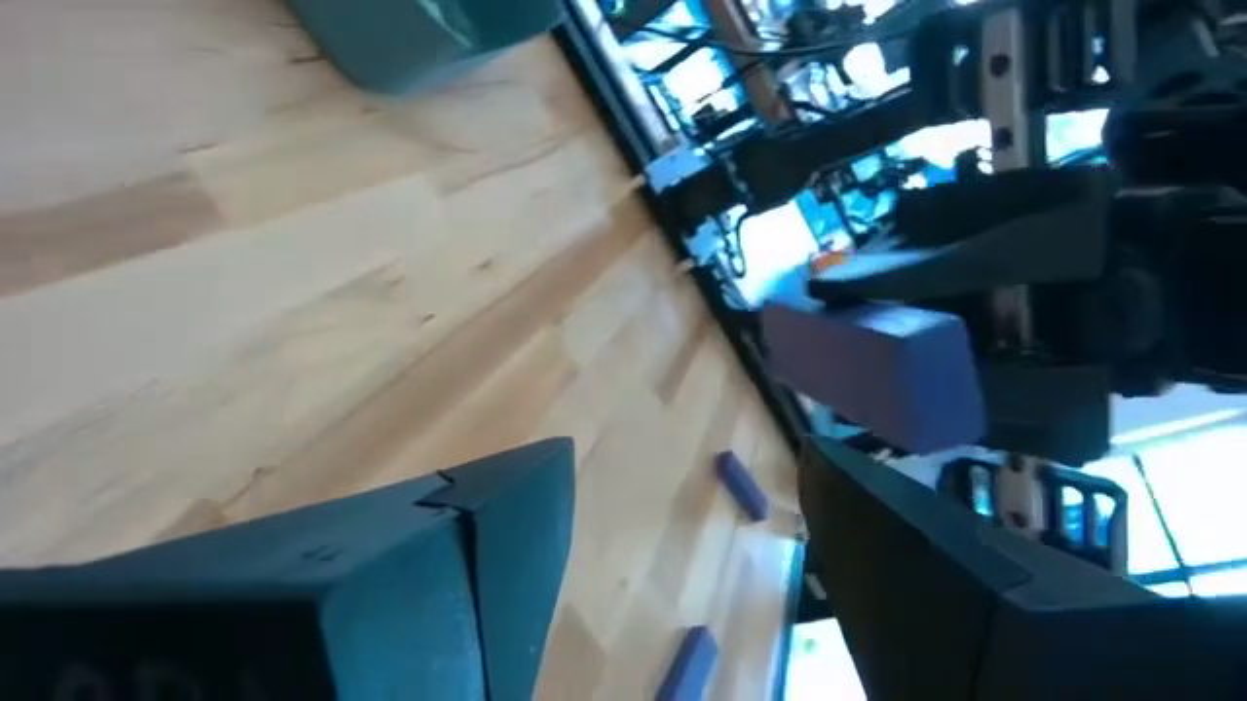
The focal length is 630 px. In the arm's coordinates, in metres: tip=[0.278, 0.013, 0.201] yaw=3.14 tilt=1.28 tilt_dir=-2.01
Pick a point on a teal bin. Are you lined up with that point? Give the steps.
Teal bin: at (400, 45)
Spot straight below the gripper: (133, 658)
Error right in the image ~ -0.031 m (measured parallel to the ground, though from here the point appears right of the landing spot)
Error up in the image ~ 0.314 m
Image right, in the arm's axes = (cos(yaw), sin(yaw)) = (cos(3.14), sin(3.14)) = (-1.000, 0.002)
Image up, in the arm's axes = (-sin(yaw), cos(yaw)) = (-0.002, -1.000)
Move = error right * image right + error up * image up = -0.031 * (-1.000, 0.002) + 0.314 * (-0.002, -1.000) = (0.030, -0.314) m
New position = tip + move = (0.278, 0.013) + (0.030, -0.314) = (0.308, -0.301) m
Distance to move = sqrt(0.030**2 + (-0.314)**2) = 0.315 m
Lined up (within 0.02 m)? 0.315 >= 0.02, so no
